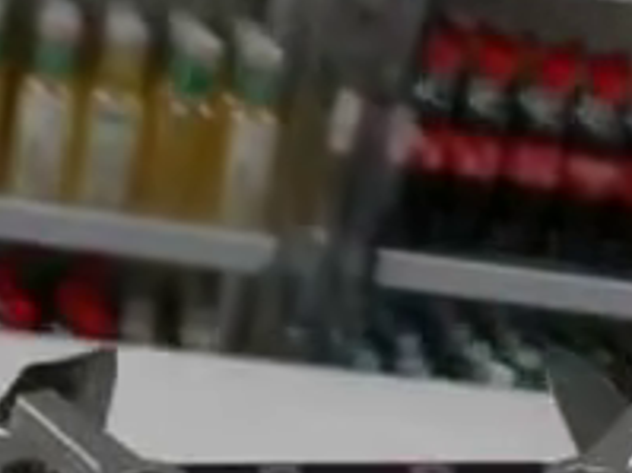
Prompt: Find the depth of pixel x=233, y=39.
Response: about 44.7 in

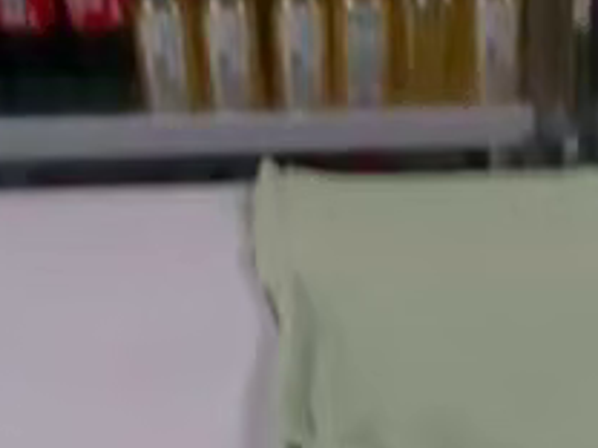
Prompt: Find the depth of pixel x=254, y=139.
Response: about 41.6 in

